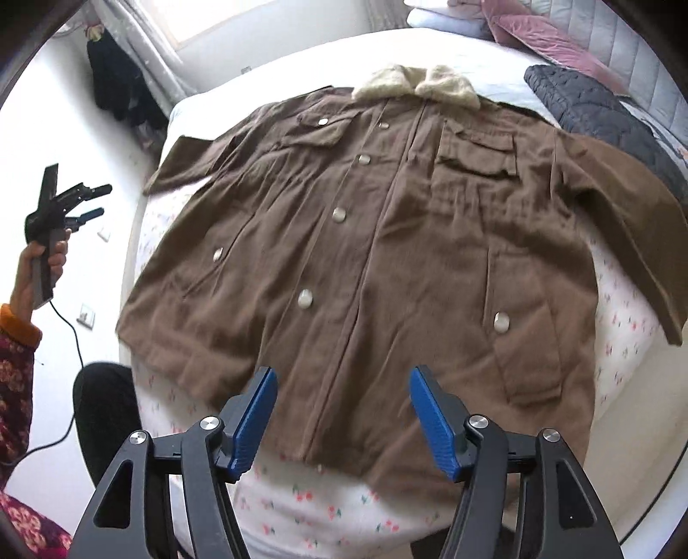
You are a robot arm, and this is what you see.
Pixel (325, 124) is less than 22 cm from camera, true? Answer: No.
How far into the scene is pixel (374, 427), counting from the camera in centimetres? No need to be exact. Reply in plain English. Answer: 20 cm or so.
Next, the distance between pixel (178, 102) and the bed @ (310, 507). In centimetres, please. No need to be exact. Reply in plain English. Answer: It comes to 227 cm.
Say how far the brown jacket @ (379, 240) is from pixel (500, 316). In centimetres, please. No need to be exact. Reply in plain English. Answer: roughly 14 cm
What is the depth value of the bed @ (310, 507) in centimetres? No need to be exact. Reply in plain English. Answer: 18 cm.
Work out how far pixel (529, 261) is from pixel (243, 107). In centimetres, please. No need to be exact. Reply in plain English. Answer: My estimate is 87 cm.
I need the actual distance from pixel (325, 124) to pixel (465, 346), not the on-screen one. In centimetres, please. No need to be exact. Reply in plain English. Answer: I'd say 42 cm.
